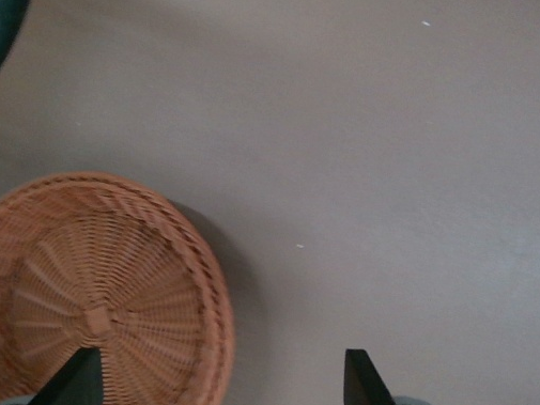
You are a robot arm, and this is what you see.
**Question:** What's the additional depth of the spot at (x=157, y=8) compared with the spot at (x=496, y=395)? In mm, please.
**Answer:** 59 millimeters

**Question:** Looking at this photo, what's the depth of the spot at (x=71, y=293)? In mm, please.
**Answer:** 413 millimeters

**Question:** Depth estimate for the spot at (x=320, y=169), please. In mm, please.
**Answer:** 399 millimeters

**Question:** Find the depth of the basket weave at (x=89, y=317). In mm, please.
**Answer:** 407 millimeters

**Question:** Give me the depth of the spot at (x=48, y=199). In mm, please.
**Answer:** 390 millimeters

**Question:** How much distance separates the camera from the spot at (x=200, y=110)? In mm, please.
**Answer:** 418 millimeters

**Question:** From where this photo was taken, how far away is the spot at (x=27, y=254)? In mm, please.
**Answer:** 425 millimeters

